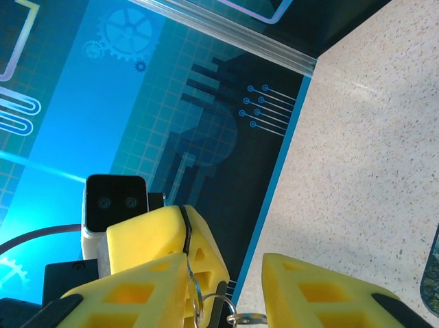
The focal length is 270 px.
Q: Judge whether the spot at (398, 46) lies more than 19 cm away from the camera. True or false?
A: True
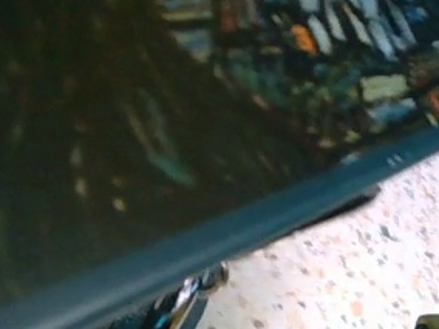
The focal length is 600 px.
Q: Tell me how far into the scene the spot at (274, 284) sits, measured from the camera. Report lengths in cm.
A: 14.2 cm
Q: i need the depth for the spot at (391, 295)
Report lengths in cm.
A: 16.7 cm
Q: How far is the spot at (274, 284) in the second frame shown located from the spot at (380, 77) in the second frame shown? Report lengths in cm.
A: 9.0 cm
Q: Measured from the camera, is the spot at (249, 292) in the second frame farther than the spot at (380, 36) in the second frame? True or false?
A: True
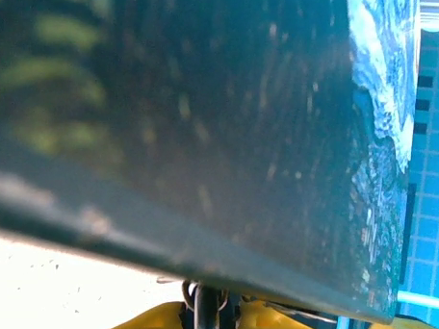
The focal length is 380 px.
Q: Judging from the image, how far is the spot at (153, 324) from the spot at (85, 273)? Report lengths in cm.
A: 10.3 cm
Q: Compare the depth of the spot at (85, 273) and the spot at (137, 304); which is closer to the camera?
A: The spot at (85, 273)
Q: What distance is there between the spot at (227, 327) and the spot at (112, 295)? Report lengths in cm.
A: 14.3 cm
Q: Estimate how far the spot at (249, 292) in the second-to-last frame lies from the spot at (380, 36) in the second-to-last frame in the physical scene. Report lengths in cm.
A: 8.7 cm
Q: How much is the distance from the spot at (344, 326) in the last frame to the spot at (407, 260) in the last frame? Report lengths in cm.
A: 15.9 cm
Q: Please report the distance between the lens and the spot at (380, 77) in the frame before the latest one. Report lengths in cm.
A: 6.0 cm
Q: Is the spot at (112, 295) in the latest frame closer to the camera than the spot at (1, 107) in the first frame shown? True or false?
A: True
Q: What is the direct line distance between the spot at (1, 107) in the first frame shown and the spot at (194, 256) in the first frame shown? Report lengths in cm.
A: 75.9 cm
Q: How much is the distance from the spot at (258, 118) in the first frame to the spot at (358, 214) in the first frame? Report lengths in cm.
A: 44.8 cm
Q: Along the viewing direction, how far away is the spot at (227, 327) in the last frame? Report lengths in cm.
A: 7.2 cm
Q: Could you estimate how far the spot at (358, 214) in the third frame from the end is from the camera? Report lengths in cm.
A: 35.9 cm
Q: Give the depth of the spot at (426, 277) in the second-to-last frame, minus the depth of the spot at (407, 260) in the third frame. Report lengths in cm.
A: -45.3 cm
